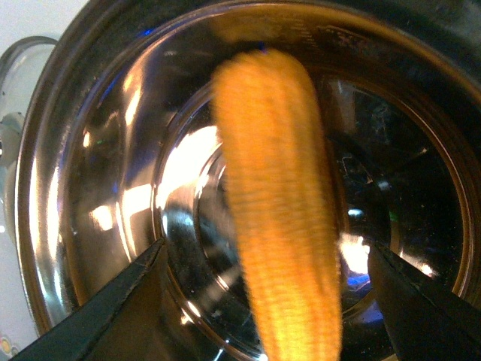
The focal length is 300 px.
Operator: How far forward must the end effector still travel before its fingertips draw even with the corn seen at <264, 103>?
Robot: 43 millimeters
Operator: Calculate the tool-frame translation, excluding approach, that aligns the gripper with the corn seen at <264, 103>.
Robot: right: 2 millimeters / up: 38 millimeters
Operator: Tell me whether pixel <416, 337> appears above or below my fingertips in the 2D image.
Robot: below
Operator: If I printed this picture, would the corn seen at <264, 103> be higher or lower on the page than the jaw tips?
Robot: higher
